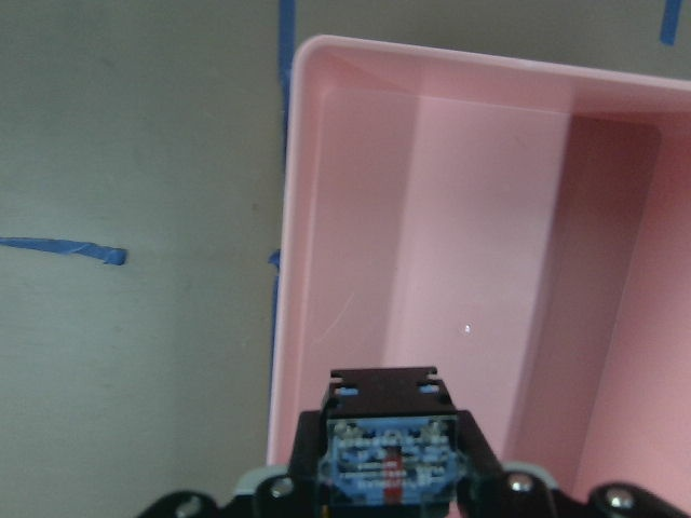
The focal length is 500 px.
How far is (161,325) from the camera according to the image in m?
0.343

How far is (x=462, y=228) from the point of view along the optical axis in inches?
13.02

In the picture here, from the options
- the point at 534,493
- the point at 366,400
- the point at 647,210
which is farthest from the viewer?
the point at 647,210

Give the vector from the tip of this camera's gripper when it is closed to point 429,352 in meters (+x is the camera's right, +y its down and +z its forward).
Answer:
(0.045, 0.006, 0.190)

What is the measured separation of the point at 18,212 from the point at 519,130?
325 mm

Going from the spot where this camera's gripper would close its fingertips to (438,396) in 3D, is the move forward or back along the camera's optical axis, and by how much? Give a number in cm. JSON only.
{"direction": "back", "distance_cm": 2.7}

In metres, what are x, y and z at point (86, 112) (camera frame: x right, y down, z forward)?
(-0.161, -0.091, 0.309)

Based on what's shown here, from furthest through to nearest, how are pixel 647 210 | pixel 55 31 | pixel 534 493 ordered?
1. pixel 647 210
2. pixel 55 31
3. pixel 534 493

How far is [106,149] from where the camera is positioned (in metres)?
0.314

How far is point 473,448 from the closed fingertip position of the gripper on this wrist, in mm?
37

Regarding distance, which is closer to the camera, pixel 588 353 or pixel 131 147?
pixel 131 147

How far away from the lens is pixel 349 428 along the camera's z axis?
123mm

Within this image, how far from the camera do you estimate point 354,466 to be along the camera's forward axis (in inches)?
4.81

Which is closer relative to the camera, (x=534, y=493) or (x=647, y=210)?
(x=534, y=493)

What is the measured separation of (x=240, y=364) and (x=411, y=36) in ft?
0.794

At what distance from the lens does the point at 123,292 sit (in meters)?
0.337

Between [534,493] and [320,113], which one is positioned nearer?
[534,493]

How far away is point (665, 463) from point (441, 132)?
0.836ft

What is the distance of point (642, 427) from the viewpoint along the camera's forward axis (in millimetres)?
332

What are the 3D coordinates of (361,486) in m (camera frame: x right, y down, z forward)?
(0.003, 0.055, 0.122)

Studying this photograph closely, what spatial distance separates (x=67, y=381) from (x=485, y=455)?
1.067ft

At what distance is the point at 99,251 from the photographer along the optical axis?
330 millimetres

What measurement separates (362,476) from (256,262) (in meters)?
0.226

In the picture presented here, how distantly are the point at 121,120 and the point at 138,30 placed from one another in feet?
0.177

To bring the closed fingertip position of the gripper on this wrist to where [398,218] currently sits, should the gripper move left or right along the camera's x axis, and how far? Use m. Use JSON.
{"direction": "right", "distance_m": 0.022}

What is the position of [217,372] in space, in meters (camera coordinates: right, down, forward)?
(-0.091, 0.079, 0.352)

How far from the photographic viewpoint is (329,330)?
344 millimetres
